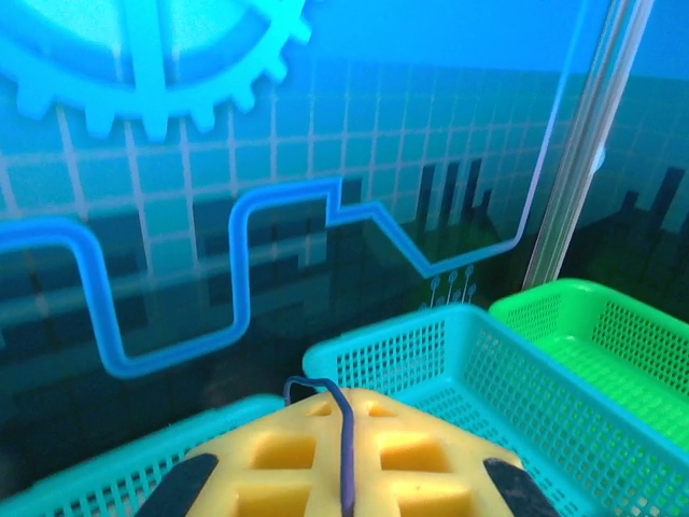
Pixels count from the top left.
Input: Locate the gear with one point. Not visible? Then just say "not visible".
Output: 140,54
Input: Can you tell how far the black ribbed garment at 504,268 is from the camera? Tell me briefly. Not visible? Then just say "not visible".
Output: not visible
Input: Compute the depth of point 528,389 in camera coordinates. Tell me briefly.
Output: Looking through the camera, point 528,389 is about 492 mm away.
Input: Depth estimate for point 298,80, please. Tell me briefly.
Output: From the lens, point 298,80 is about 348 mm away.
